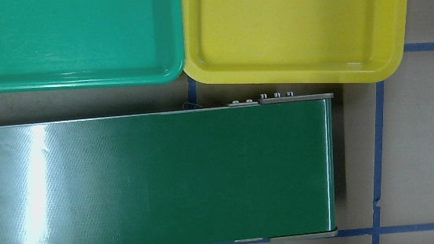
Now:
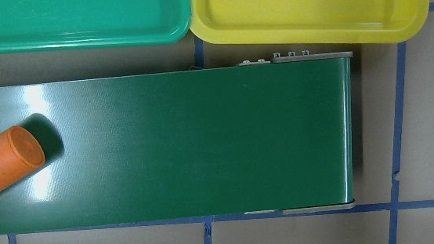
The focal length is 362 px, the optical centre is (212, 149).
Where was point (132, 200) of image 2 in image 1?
[129, 230]
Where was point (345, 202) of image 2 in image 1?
[329, 230]
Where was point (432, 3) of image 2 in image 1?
[406, 44]
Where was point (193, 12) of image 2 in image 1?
[187, 55]
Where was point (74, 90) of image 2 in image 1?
[75, 129]
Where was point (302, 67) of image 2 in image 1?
[287, 107]
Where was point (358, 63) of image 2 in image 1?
[340, 100]
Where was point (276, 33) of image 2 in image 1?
[263, 74]
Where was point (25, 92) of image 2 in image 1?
[31, 131]
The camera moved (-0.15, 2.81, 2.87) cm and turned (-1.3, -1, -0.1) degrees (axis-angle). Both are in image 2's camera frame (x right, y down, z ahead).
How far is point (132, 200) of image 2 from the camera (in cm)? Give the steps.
In image 1: (129, 230)
Lens distortion: small
Corrected for the turn = (129, 230) rotated by (1.3, 1, 0.1) degrees = (136, 221)
Parallax in y = 221 - 200 = 21 px
Pixels from centre = 221 - 149 = 72 px
Depth = (focal length · move down - pixels from centre · move ahead) / parallax = (362 · 2.81 - 72 · 2.87) / 21 = (1017.22 - 206.64) / 21 = 810.58 / 21 = 38.6 cm
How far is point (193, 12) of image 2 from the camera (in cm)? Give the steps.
In image 1: (187, 55)
Lens distortion: small
Corrected for the turn = (187, 55) rotated by (1.3, 1, 0.1) degrees = (193, 46)
Parallax in y = 46 - 12 = 34 px
Pixels from centre = 46 - 149 = -103 px
Depth = (focal length · move down - pixels from centre · move ahead) / parallax = (362 · 2.81 - (-103) · 2.87) / 34 = (1017.22 - (-295.61)) / 34 = 1312.83 / 34 = 38.6 cm
